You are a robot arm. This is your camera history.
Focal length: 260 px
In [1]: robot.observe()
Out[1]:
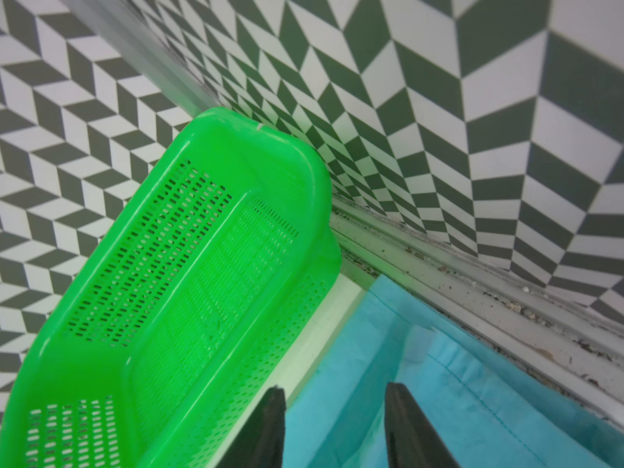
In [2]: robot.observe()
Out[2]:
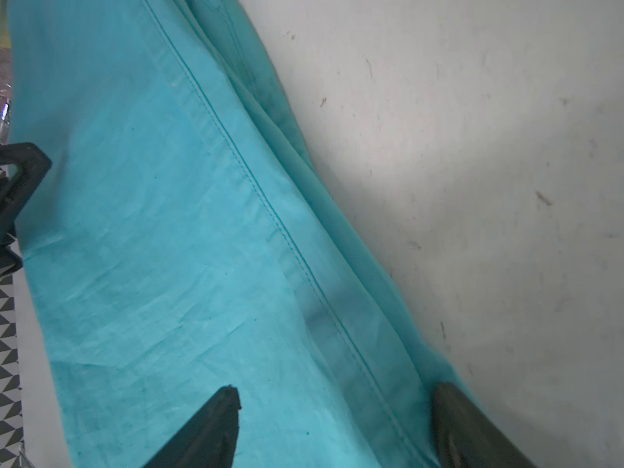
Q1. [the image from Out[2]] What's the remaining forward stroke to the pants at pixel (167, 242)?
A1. 7.6 cm.

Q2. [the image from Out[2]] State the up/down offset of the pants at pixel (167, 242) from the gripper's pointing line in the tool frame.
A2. Up by 1.8 cm.

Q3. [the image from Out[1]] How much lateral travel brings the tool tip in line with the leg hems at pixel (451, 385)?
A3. Right by 7.9 cm.

